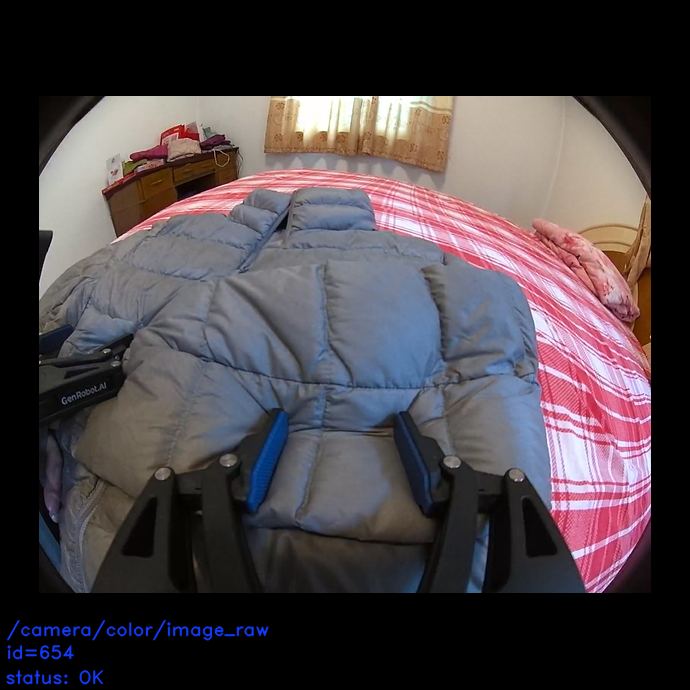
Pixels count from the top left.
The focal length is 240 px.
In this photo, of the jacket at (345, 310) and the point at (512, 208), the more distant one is the point at (512, 208).
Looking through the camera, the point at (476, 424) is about 9.0 centimeters away.
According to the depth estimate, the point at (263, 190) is 24.6 centimeters from the camera.
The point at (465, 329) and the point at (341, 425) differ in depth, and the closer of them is the point at (341, 425).
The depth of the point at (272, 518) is 6.1 centimeters.
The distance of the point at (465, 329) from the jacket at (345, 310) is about 7.1 centimeters.
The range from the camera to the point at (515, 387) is 10.3 centimeters.
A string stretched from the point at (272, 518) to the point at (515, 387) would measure 13.0 centimeters.
